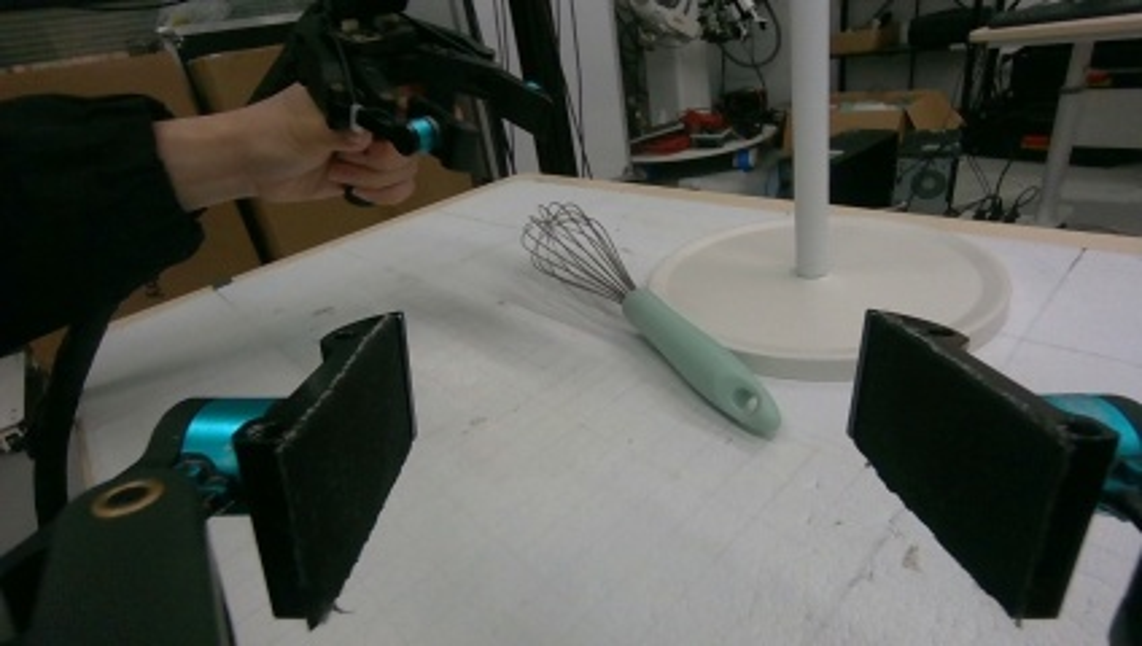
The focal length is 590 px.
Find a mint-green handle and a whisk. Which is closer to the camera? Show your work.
Mint-green handle: at (712, 370), depth ≈ 27.8 cm
Whisk: at (569, 246), depth ≈ 51.6 cm
Depths: 27.8 < 51.6
Answer: mint-green handle
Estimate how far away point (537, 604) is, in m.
0.203
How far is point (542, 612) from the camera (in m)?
0.200
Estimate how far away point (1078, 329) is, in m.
0.290
